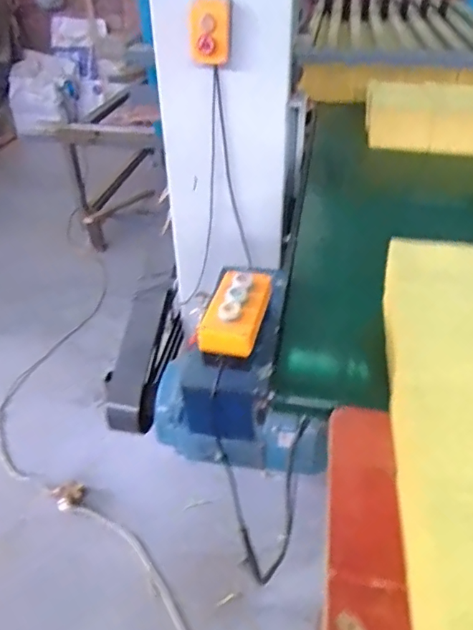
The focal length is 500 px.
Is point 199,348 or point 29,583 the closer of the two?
point 199,348

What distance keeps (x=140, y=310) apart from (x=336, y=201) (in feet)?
2.215

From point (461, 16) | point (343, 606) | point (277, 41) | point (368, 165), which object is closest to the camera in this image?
point (343, 606)

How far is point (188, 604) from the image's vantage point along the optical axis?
1285mm

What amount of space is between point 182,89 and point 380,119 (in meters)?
0.606

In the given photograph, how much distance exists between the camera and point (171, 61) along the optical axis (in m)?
1.137

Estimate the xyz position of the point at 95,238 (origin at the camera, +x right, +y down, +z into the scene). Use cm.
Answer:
(-74.5, -40.8, 265.1)

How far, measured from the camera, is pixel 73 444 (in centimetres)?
159.6

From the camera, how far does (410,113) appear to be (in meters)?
1.427

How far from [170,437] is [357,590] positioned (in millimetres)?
889

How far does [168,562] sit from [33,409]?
0.691 m

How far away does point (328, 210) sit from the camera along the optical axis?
3.797 ft

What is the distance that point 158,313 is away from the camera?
1528mm

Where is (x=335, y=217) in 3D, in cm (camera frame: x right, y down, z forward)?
(22.7, -22.5, 115.3)

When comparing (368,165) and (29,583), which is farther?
(368,165)

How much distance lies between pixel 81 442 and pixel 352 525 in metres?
1.240

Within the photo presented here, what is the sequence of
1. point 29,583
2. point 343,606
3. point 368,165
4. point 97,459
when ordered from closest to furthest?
point 343,606 < point 29,583 < point 97,459 < point 368,165

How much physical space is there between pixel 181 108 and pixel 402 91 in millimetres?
647

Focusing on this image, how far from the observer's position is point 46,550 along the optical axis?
1.372 metres

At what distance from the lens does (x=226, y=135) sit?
46.16 inches

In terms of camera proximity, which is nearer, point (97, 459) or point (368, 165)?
point (97, 459)

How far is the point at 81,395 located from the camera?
1.717 m

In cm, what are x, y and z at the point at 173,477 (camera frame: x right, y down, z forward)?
(-19.1, 49.0, 150.7)
